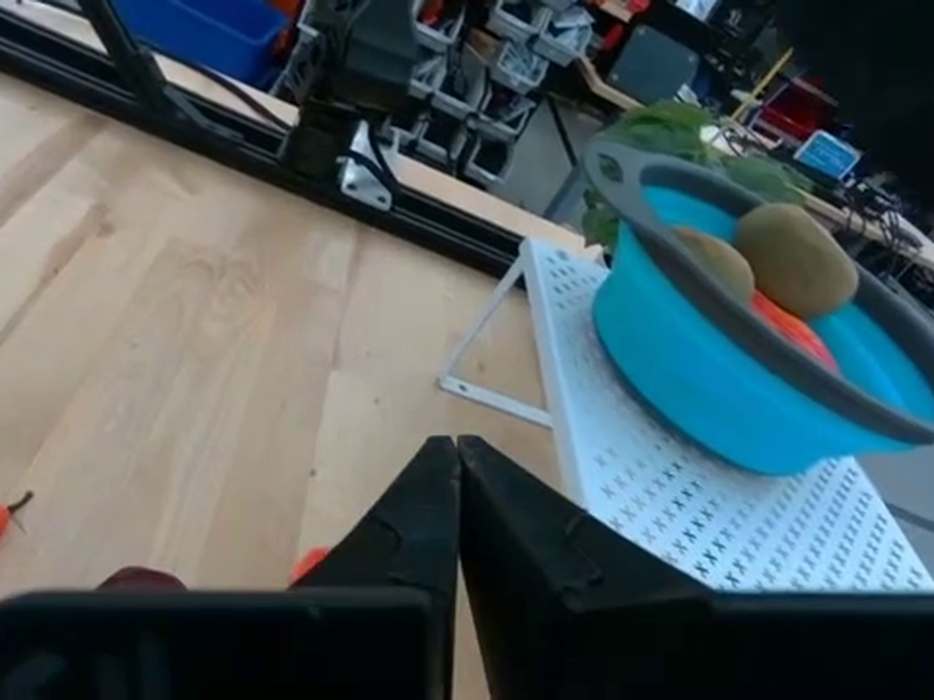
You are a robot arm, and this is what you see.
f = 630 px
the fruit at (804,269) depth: 34.2 cm
